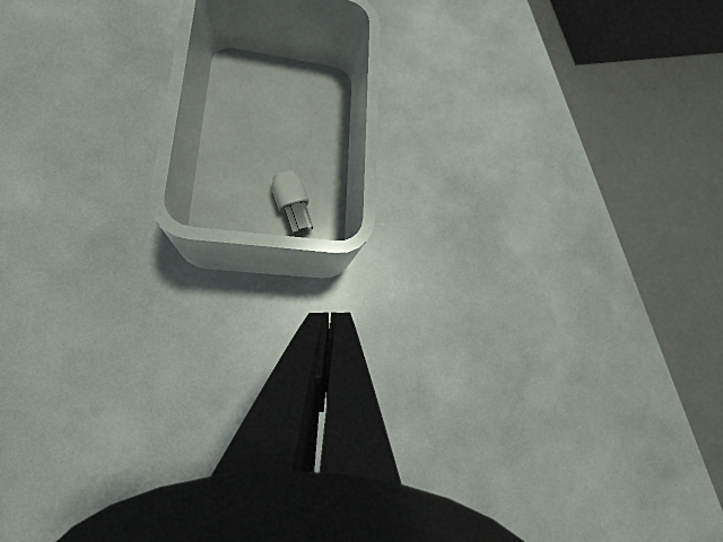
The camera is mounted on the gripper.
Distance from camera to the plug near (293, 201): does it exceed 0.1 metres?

Yes

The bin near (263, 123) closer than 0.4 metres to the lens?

Yes

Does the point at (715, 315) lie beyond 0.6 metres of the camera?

Yes

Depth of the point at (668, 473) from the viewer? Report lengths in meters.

Approximately 0.248 metres

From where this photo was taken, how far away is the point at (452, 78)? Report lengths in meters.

Approximately 0.283 metres

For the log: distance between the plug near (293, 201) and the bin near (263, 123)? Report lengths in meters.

Approximately 0.057 metres

